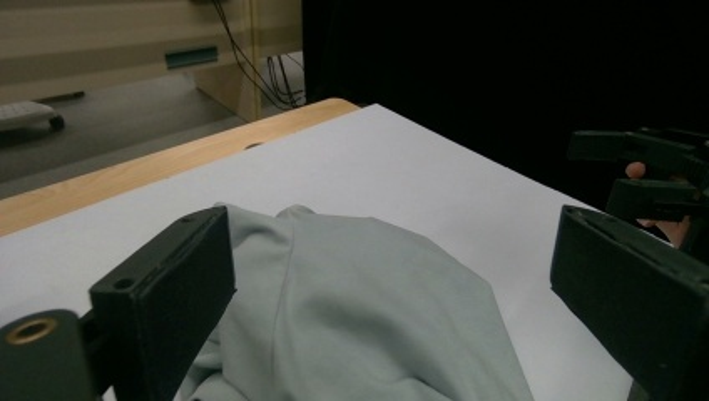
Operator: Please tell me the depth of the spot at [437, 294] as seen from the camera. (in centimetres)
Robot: 26.7 centimetres.
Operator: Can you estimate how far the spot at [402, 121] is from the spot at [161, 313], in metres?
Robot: 0.616 metres.
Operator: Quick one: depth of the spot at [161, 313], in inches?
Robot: 2.5 inches.
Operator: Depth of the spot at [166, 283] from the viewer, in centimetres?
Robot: 6.6 centimetres.
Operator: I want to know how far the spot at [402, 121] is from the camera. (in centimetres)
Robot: 64.6 centimetres.
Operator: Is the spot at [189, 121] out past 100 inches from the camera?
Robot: No.
